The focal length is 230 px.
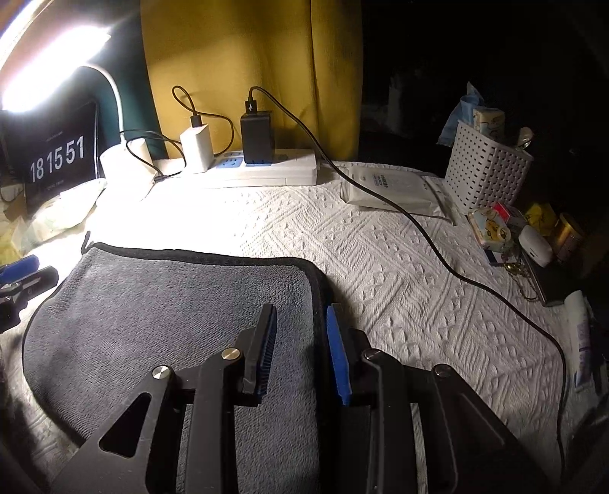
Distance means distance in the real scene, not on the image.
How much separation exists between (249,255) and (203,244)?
53mm

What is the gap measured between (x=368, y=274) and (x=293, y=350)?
0.10m

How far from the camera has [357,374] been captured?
71 mm

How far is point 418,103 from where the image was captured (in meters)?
0.27

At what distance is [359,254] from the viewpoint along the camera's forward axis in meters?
0.22

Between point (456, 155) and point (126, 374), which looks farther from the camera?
point (456, 155)

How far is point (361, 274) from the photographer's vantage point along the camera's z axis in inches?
7.84

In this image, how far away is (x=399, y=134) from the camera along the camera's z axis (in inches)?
12.43

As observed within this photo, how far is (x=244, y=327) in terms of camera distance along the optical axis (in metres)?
0.15

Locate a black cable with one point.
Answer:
[435,248]

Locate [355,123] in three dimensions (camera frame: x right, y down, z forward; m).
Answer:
(0.080, -0.187, 0.308)

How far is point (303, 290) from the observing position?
0.17m

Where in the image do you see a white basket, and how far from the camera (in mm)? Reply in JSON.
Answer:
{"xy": [487, 171], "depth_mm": 213}

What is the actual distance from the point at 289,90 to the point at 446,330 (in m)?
0.33

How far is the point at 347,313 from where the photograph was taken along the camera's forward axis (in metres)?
0.17

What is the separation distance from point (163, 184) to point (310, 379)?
1.107ft

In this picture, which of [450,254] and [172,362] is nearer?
[172,362]

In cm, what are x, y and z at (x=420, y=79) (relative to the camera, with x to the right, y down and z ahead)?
(17.3, -24.5, 24.1)

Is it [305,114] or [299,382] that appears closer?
[299,382]
